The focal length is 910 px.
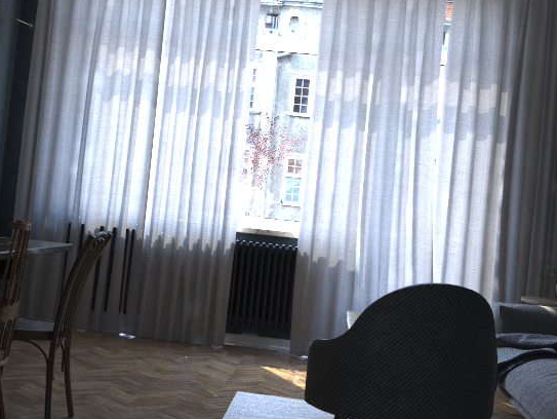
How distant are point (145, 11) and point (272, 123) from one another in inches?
48.6

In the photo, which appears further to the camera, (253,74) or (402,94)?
(253,74)

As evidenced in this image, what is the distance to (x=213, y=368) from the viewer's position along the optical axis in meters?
5.50

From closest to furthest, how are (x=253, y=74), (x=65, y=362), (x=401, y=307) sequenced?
1. (x=401, y=307)
2. (x=65, y=362)
3. (x=253, y=74)

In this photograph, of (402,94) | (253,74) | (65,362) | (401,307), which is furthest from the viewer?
(253,74)

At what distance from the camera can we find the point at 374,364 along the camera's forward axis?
2853 millimetres

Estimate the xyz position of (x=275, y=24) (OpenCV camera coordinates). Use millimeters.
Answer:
(-23, -1379, 6719)

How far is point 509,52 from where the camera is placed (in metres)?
6.19

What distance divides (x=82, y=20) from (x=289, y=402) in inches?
126

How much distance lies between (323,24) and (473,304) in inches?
151

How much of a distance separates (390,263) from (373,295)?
0.80ft

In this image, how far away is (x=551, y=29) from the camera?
6.22 metres

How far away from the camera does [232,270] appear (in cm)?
651

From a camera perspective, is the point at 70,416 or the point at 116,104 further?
the point at 116,104

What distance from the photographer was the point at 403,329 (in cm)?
282

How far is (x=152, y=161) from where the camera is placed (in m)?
6.36

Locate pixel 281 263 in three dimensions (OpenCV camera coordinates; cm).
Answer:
(2, 37, 633)

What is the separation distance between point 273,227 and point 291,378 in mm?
1518

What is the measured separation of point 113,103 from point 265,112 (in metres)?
1.12

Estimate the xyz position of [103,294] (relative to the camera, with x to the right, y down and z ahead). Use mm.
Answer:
(-1236, 594, 6394)

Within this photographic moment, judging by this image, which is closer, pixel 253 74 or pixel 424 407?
pixel 424 407

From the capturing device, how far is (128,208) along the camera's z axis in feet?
21.0

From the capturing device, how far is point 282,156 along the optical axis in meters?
6.71
